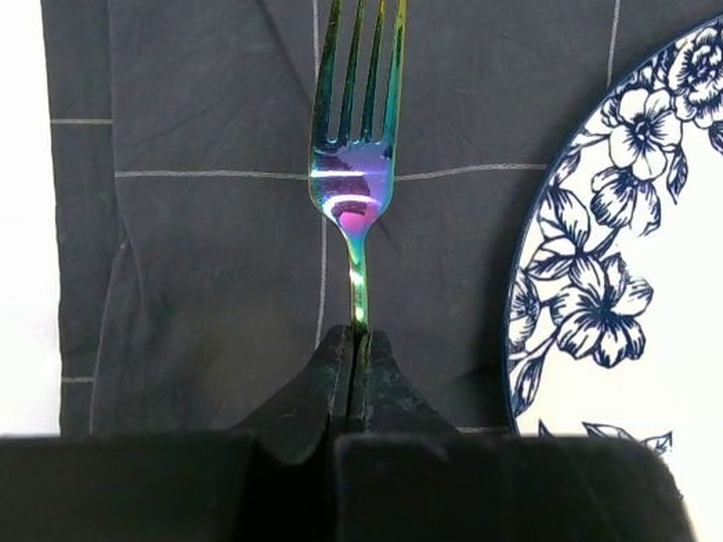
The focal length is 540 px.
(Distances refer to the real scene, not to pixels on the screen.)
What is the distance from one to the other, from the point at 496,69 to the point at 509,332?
85mm

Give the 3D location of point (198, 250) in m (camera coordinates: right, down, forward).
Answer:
(-0.053, -0.006, 0.178)

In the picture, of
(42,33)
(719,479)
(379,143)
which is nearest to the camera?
(379,143)

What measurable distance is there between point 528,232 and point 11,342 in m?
0.174

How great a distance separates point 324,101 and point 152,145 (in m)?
0.069

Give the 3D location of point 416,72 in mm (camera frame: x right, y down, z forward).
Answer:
(18, -65, 176)

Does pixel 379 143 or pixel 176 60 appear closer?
pixel 379 143

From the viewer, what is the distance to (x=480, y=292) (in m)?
0.174

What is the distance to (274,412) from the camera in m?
0.089

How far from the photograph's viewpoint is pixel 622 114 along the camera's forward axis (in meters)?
0.162

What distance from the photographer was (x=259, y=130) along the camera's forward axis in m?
0.179

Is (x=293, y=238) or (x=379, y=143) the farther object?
(x=293, y=238)

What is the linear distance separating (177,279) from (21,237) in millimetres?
58

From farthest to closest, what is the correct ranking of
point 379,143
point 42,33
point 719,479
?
point 42,33 > point 719,479 > point 379,143

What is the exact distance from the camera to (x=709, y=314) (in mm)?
170

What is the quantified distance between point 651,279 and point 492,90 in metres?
0.080

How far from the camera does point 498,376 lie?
17.4 centimetres

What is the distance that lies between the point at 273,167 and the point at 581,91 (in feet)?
0.337

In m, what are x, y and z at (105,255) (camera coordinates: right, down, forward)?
(-0.085, -0.005, 0.182)

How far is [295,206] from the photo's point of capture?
0.588ft

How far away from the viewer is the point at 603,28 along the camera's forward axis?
170mm

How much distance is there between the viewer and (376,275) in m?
0.177

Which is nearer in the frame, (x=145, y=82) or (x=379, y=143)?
(x=379, y=143)
